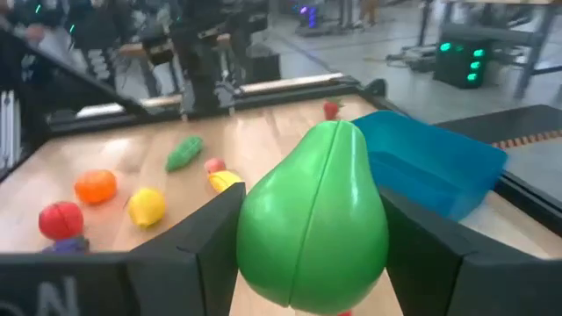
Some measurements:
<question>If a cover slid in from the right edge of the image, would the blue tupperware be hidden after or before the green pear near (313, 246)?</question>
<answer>before</answer>
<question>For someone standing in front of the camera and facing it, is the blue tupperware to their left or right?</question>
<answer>left</answer>
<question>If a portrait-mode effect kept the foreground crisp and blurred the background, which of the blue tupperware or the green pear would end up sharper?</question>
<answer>the green pear</answer>
